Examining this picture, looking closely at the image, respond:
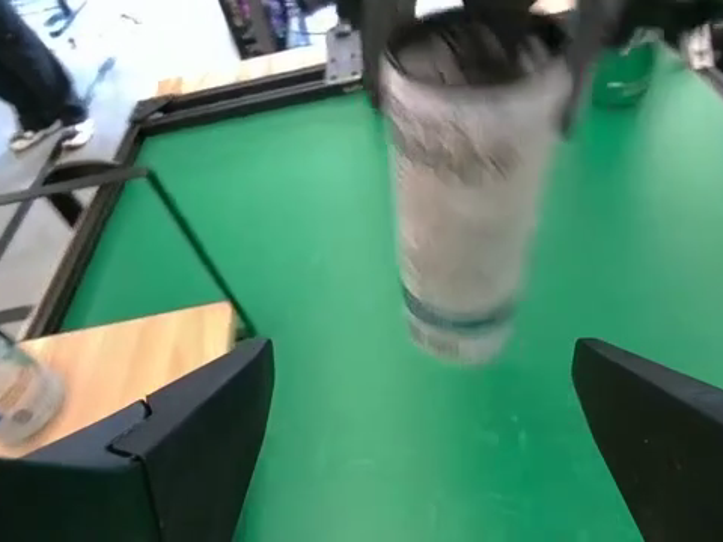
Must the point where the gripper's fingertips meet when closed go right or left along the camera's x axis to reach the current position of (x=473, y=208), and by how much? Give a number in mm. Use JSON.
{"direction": "right", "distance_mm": 23}

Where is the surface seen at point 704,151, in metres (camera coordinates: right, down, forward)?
(0.351, -0.123, 0.484)

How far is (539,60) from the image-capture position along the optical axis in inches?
5.93

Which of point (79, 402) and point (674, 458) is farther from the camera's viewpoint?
point (79, 402)

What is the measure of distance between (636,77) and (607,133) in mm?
66

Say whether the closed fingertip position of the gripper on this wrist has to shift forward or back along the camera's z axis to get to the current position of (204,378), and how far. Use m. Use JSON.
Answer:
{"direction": "back", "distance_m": 0.024}

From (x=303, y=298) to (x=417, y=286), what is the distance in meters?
0.265

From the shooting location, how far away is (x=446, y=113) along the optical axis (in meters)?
0.136

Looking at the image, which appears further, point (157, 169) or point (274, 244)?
point (157, 169)

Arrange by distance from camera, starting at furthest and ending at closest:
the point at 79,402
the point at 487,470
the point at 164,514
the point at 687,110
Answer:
the point at 687,110 → the point at 79,402 → the point at 487,470 → the point at 164,514

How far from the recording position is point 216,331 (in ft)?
1.291

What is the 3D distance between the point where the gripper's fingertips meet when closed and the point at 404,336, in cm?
30.4

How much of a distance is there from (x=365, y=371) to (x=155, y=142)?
0.543 metres

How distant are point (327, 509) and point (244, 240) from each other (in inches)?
12.12

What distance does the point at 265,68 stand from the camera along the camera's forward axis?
32.01 inches

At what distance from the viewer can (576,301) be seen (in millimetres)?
398

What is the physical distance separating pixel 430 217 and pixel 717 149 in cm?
47.3

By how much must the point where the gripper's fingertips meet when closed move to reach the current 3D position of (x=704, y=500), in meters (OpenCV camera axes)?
(0.035, 0.013, -0.041)

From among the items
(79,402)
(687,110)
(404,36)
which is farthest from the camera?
(687,110)

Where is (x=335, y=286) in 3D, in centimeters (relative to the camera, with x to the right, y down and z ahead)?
(-2.5, 1.5, 46.5)

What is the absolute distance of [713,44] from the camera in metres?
0.631

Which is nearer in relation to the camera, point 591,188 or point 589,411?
point 589,411

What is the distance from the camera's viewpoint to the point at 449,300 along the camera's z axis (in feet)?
0.683

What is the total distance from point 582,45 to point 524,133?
0.131 feet

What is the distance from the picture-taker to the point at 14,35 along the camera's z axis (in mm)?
2365

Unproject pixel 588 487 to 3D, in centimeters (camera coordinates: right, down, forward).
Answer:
(14.4, 13.7, 30.2)

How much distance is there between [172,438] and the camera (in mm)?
66
